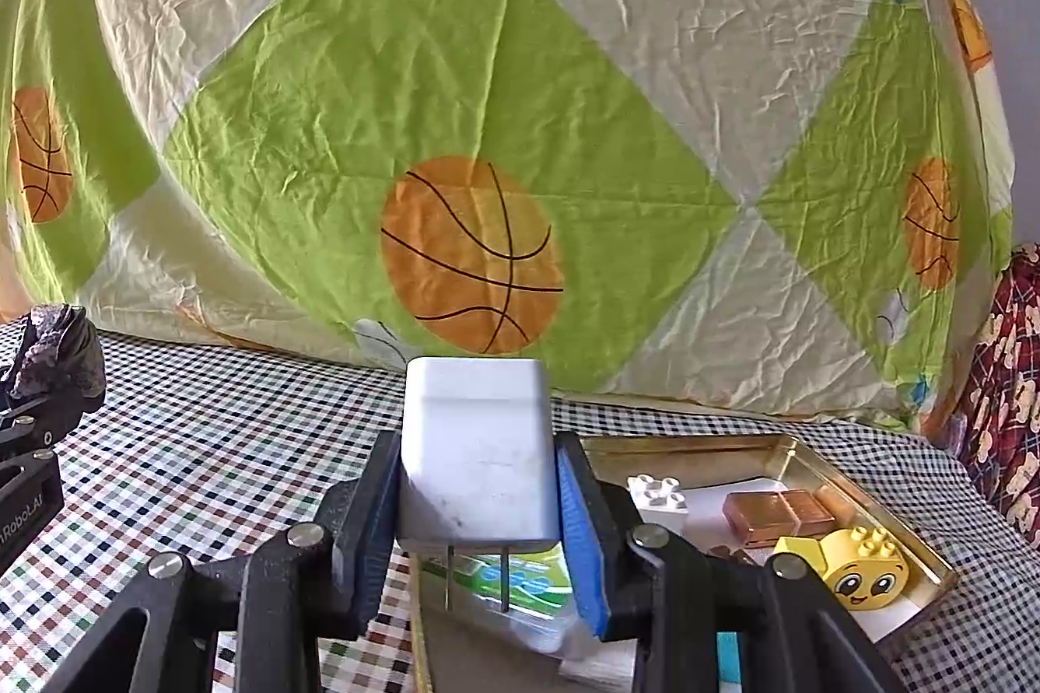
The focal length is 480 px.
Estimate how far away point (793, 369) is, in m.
0.415
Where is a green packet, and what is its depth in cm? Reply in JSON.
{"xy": [522, 586], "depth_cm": 16.2}
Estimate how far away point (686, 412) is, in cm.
43.9
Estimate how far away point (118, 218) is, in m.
0.391
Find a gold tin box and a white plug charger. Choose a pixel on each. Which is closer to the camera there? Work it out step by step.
Gold tin box: pixel (771, 446), depth ~ 30.8 cm
White plug charger: pixel (475, 458), depth ~ 10.8 cm
Compare the depths: 10.8 < 30.8
Closer to the camera: white plug charger
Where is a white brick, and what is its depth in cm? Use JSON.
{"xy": [658, 495], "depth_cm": 23.4}
